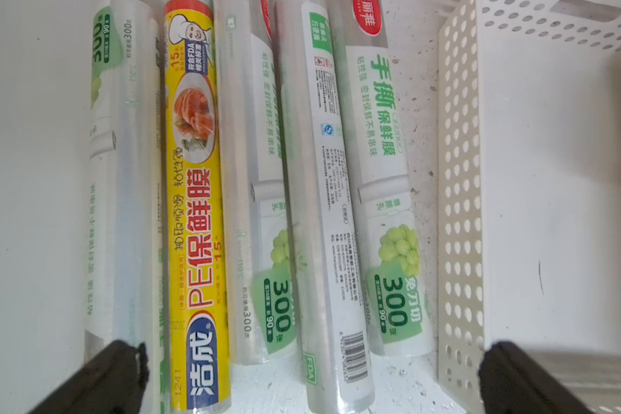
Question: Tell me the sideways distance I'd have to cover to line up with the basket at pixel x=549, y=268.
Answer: 8.5 in right.

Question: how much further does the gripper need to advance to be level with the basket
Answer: ~7.4 in.

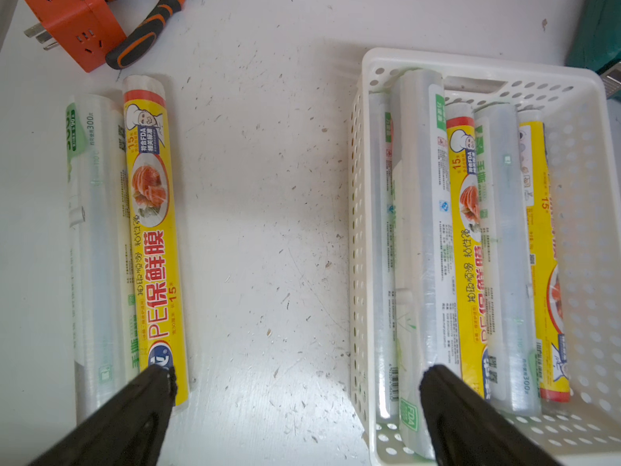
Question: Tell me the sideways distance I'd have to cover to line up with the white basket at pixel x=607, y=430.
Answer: 11.1 in right.

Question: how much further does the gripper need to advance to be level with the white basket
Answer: ~2.9 in.

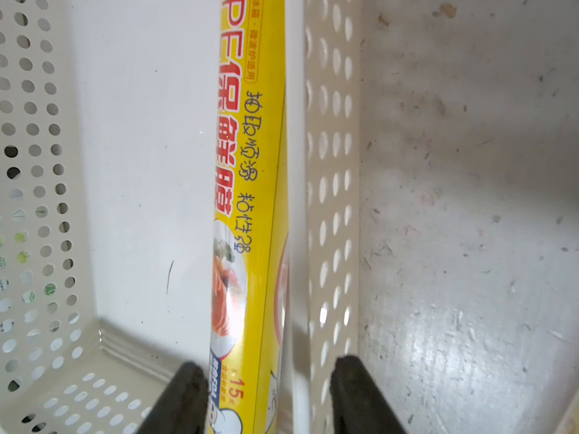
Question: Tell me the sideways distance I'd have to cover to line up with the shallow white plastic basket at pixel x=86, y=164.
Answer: 5.6 in left.

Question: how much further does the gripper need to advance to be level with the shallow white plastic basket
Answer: ~7.5 in.

